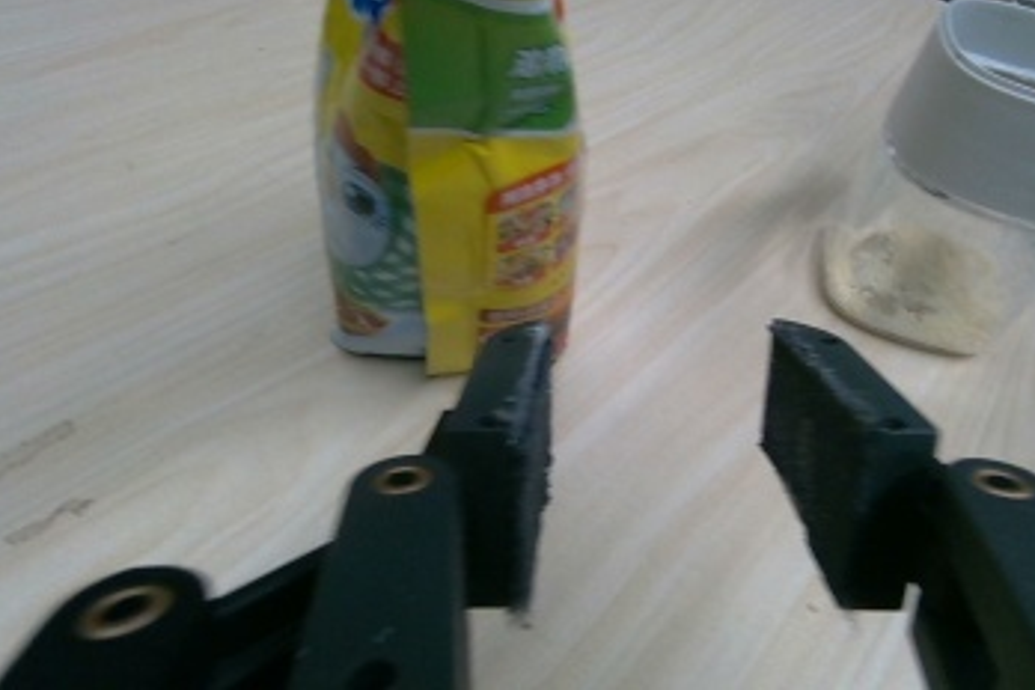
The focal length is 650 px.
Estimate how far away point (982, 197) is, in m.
0.199
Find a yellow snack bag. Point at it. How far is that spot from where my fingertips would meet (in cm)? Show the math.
Where the fingertips would meet: at (659, 375), depth ≈ 11.4 cm
Yellow snack bag: at (447, 138), depth ≈ 12.8 cm
Forward = object depth - fingertip depth = 12.8 - 11.4 = 1.4 cm
Right of the fingertips ≈ -4.1 cm
Down from the fingertips ≈ -4.6 cm
Distance = √(forward² + right² + down²) = √(1.4² + (-4.1)² + (-4.6)²) = 6.3 cm
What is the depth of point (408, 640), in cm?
5.0
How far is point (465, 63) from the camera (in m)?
0.116
